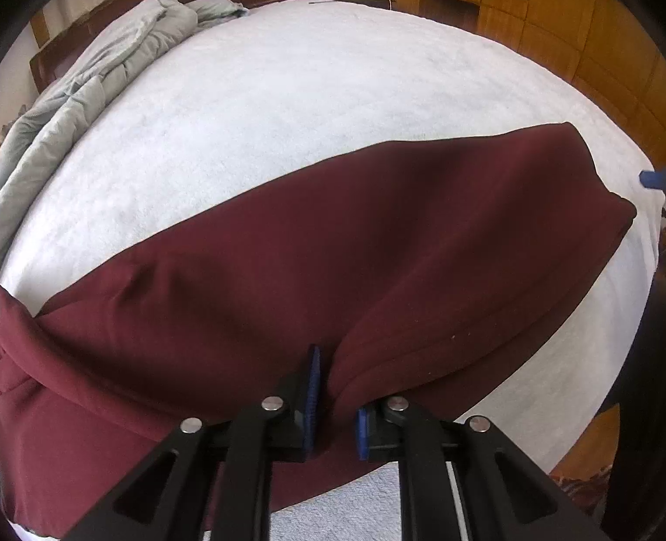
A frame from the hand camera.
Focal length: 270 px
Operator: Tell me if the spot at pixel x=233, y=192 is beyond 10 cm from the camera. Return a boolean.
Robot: true
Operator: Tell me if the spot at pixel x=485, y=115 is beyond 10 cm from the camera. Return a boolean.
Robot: true
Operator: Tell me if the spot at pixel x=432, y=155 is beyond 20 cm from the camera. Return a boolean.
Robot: false
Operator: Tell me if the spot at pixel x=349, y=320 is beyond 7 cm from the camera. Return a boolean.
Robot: true
